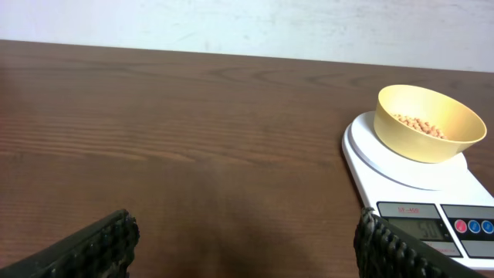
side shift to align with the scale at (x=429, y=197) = 20.1 cm right
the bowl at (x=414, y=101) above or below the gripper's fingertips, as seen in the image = above
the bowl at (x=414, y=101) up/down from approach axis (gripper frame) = 3.3 cm down
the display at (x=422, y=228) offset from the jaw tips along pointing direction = 11.6 cm
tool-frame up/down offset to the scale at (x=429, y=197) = 10.7 cm down
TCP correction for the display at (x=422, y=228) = 17.7 cm right; 11.9 cm down
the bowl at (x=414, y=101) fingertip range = 35.0 cm
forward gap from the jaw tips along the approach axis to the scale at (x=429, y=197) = 14.9 cm
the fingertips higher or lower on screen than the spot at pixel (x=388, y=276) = higher
